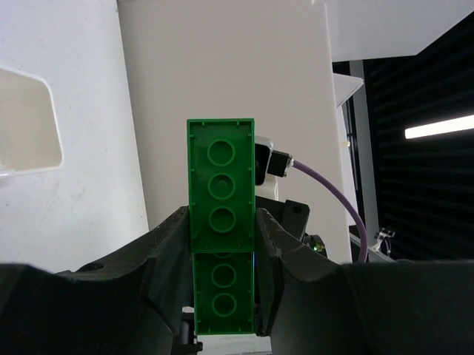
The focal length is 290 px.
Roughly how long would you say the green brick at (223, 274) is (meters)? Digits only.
0.044

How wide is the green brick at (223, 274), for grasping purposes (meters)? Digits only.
0.030

